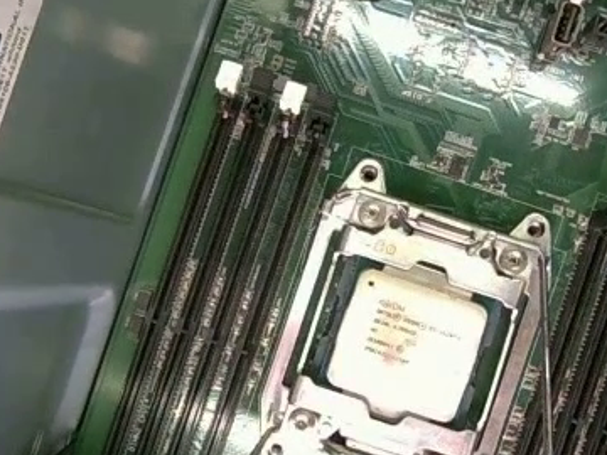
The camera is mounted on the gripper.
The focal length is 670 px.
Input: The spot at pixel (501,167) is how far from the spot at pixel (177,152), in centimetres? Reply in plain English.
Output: distance from the spot at pixel (177,152) to the spot at pixel (501,167) is roughly 10.5 centimetres
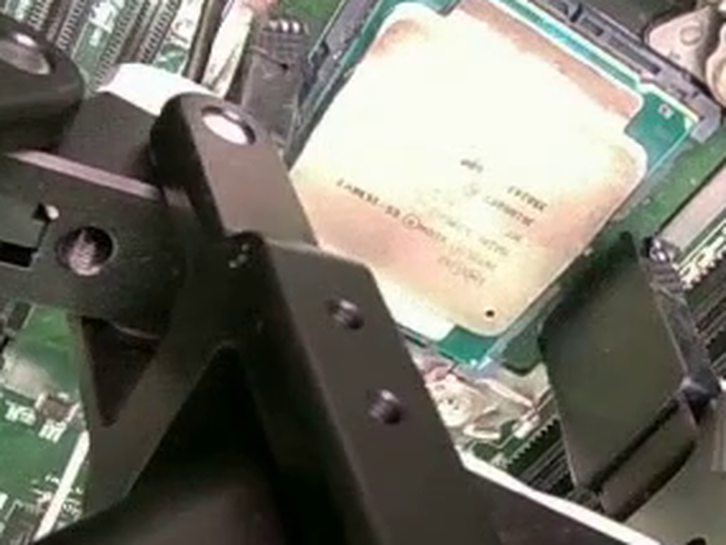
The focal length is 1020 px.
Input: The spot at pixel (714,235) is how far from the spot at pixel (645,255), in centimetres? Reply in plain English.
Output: distance from the spot at pixel (645,255) to the spot at pixel (714,235) is roughly 1.3 centimetres
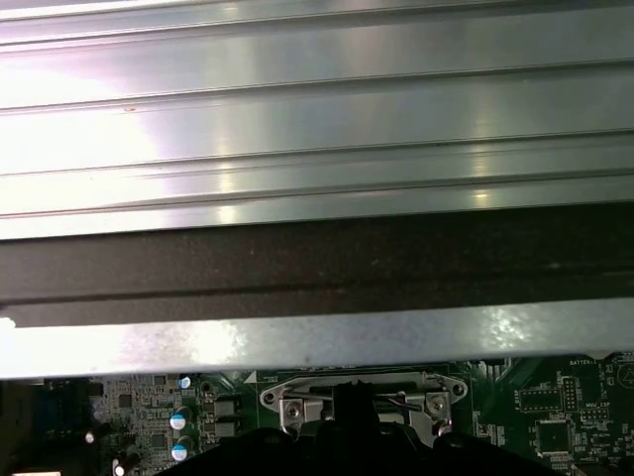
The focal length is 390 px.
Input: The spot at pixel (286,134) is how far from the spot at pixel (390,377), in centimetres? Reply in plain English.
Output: distance from the spot at pixel (390,377) to the spot at pixel (286,134) is roughly 14.5 centimetres
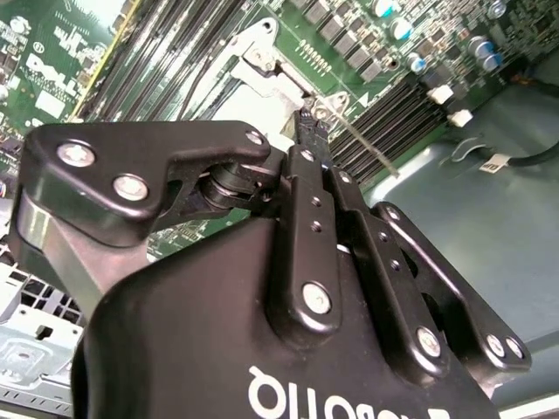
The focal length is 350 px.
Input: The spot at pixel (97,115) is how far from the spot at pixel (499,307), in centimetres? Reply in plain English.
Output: distance from the spot at pixel (499,307) to the spot at pixel (97,115) is roughly 22.3 centimetres
